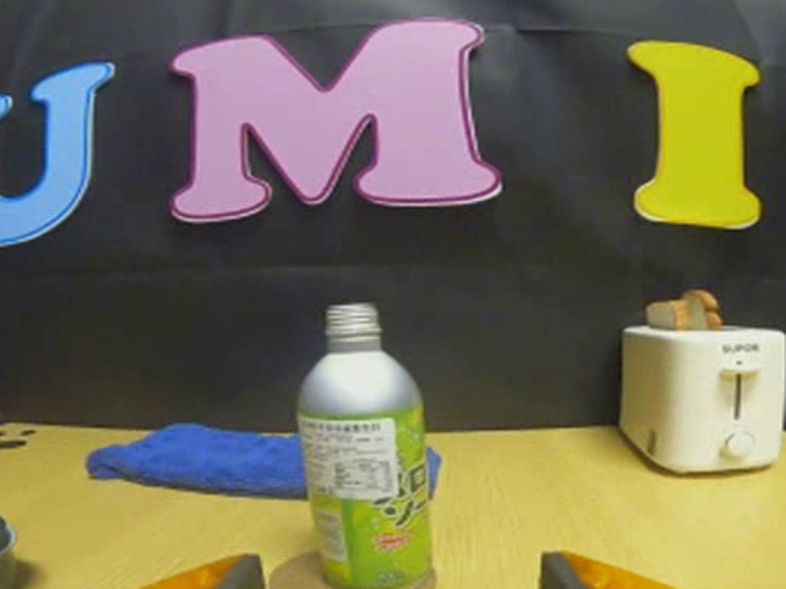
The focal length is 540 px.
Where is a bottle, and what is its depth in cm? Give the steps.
Position in the image: (363, 417)
Edge pixels: (303, 456), (426, 442)
Apparent size = √((426 - 303)² + (456 - 442)²) = 124 px
Physical size ≈ 6.7 cm
Depth = focal length × physical size / apparent size = 540 × 6.7 / 124 = 29.2 cm
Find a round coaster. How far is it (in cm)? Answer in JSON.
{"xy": [301, 588], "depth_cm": 31.0}
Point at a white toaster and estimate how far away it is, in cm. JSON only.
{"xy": [703, 375], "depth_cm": 45.4}
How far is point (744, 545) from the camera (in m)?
0.315
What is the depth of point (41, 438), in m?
0.664
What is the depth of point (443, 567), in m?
0.337
